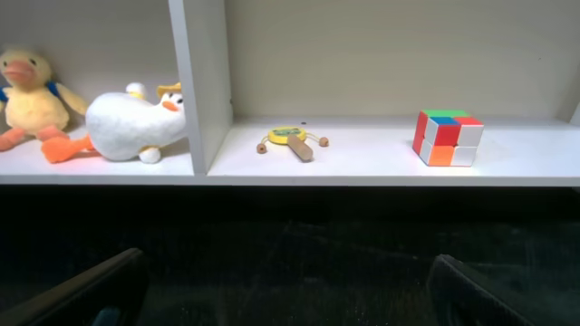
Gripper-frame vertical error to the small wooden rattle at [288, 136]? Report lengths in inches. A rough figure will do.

The TCP, moving up or down in the gripper frame to center on the small wooden rattle at [288, 136], needs to go 3 in down.

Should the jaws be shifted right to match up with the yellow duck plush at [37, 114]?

no

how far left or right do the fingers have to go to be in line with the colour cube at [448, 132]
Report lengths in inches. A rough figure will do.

Approximately 7 in to the right.

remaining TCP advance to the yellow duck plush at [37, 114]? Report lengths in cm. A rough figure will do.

29 cm more.

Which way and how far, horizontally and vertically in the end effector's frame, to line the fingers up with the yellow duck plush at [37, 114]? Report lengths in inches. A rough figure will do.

The sideways and vertical offset from the gripper's axis to the yellow duck plush at [37, 114] is 13 in to the left and 2 in down.

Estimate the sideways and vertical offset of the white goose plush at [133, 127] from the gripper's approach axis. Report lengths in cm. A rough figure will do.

Aligning the claw with the white goose plush at [133, 127] in the tool frame takes 17 cm to the left and 4 cm down.

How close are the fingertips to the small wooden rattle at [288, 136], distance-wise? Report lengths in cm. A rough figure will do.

About 30 cm.

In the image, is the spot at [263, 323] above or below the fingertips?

In the image, the spot at [263, 323] is below the fingertips.

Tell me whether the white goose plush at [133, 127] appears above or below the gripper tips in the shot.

In the shot, the white goose plush at [133, 127] is above the gripper tips.

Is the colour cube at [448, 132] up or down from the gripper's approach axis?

In the gripper's frame, pointing straight at the colour cube at [448, 132] requires the gripper to move down.

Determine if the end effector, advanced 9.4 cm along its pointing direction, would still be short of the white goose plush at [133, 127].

yes

